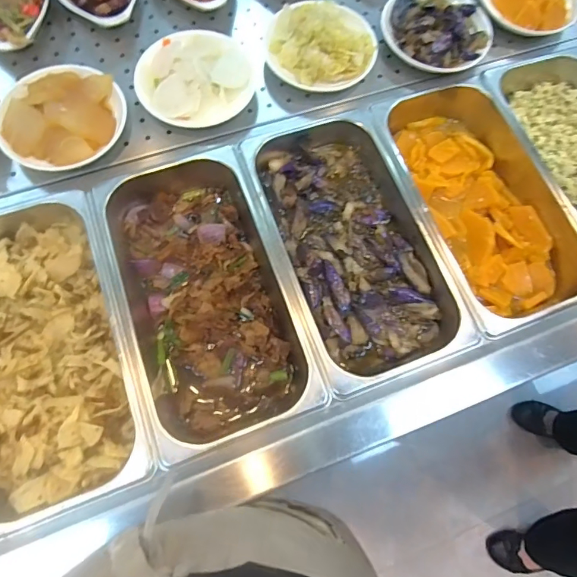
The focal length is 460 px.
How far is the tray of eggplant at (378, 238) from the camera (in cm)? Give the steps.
Endpoints: (311, 126), (409, 371)
Real size ≈ 31.7 cm
Apparent size = √((409 − 311)² + (371 − 126)²) = 264 px
Depth = focal length × real size / apparent size = 460 × 31.7 / 264 = 55.2 cm
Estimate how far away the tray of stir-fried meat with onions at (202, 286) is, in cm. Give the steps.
Endpoints: (154, 169), (251, 430)
Real size ≈ 31.6 cm
Apparent size = √((251 − 154)² + (430 − 169)²) = 278 px
Depth = focal length × real size / apparent size = 460 × 31.6 / 278 = 52.3 cm
